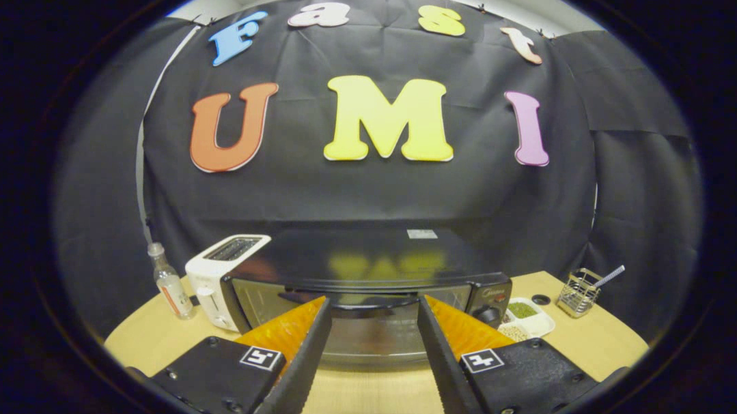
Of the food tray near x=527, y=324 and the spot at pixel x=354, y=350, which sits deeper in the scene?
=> The food tray near x=527, y=324
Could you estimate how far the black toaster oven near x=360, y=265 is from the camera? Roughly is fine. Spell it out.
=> Twenty-five centimetres
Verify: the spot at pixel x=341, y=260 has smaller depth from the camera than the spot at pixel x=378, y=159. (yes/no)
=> Yes
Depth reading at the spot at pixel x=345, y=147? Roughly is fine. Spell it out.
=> Fifty-four centimetres
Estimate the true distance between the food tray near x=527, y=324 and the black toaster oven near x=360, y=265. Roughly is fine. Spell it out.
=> Thirty-seven centimetres
